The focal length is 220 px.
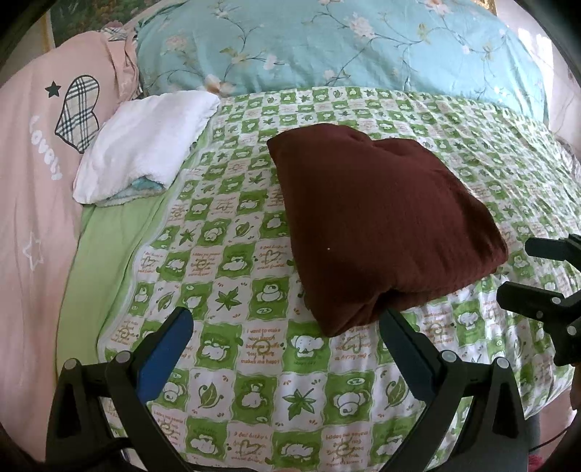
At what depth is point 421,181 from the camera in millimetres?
195

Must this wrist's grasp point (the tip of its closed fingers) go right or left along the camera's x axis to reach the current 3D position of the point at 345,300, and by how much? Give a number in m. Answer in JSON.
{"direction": "right", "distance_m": 0.041}

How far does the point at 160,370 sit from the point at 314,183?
0.180 metres

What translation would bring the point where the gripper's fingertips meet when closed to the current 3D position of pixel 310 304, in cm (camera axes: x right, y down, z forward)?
(1.9, 1.1, 3.8)

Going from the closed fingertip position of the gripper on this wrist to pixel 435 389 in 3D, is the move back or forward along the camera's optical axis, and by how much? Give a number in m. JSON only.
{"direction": "back", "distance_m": 0.079}

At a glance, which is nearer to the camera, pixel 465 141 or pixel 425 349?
pixel 425 349

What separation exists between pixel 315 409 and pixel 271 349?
6.4cm

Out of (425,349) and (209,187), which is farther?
(209,187)

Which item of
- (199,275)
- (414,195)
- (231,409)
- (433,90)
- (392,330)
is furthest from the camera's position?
(433,90)

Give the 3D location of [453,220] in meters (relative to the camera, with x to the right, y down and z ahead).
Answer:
(0.166, -0.024, 0.176)

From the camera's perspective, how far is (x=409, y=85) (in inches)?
16.11

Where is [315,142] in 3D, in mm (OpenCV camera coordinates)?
(34, -119, 241)

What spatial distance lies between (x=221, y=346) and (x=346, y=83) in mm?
602

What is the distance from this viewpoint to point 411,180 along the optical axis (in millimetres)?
194

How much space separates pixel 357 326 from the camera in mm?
177

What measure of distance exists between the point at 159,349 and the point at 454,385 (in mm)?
108

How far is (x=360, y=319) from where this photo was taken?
171 millimetres

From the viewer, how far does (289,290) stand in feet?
0.681

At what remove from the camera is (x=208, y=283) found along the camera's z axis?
22.6 centimetres

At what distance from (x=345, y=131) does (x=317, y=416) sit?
329mm

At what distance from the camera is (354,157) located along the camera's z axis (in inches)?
8.51

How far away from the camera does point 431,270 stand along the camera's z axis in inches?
5.94

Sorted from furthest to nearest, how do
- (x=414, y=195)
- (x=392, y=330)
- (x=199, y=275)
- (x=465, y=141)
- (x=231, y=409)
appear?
(x=465, y=141)
(x=199, y=275)
(x=414, y=195)
(x=231, y=409)
(x=392, y=330)

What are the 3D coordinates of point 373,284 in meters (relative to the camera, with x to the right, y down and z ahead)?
(0.059, 0.027, 0.142)

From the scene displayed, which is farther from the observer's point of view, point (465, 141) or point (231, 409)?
point (465, 141)

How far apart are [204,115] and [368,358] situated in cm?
55.9

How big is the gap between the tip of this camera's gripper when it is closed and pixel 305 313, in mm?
68
